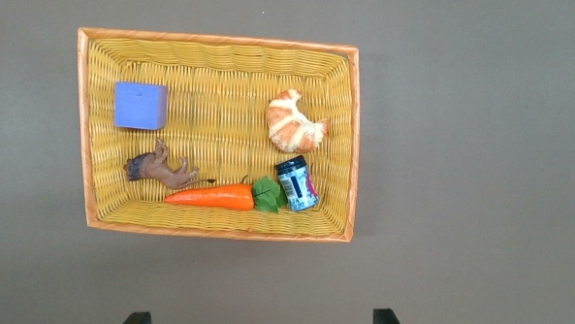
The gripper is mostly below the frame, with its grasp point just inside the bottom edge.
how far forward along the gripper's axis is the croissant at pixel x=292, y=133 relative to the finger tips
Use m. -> 0.405 m.
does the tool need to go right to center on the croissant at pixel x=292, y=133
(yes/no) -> Yes.
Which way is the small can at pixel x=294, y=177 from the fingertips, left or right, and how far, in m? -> Right 0.022 m.
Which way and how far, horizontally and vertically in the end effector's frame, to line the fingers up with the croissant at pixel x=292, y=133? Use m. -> Right 0.019 m / up 0.081 m.
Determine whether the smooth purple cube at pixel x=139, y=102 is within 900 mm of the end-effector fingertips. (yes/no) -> Yes.
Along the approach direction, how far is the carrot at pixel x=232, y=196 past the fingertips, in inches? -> 16.2 in.
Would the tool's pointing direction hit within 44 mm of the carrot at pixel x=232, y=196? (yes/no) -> No.
